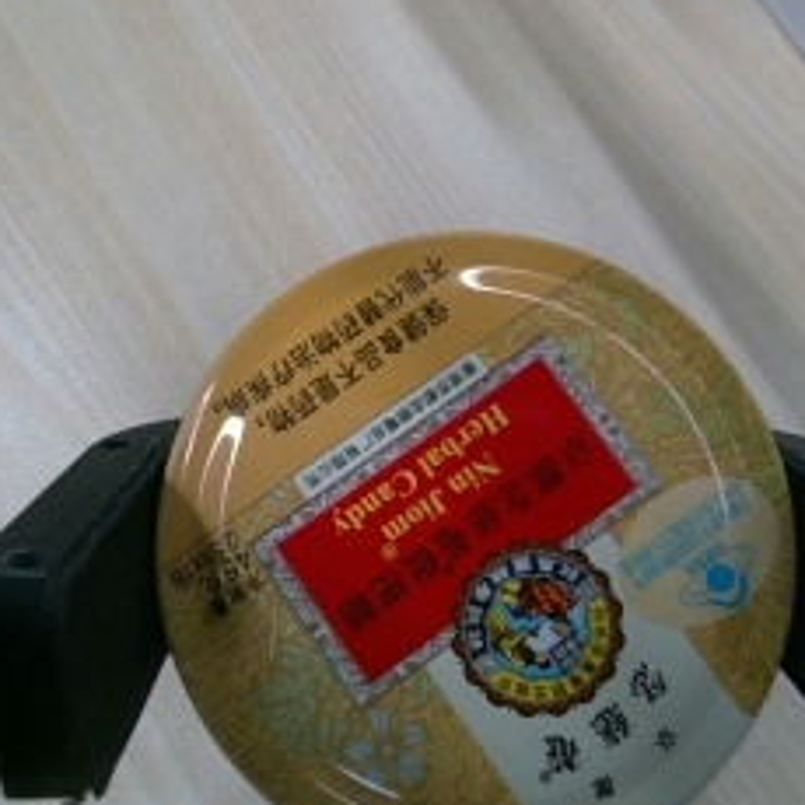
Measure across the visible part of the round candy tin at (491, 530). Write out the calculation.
Actual span ≈ 5.9 cm
Edges: (163, 527), (789, 534)
Span in the image = sqrt((789 - 163)^2 + (534 - 527)^2) = 626 px
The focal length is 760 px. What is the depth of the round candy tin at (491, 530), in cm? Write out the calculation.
Depth = focal length * actual span / span in the image = 760 * 5.9 / 626 = 7.2 cm
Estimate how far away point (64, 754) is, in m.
0.06
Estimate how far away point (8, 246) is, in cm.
14.2
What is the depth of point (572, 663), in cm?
6.9
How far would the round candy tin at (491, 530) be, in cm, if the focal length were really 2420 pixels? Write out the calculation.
Depth = focal length * actual span / span in the image = 2420 * 5.9 / 626 = 22.8 cm
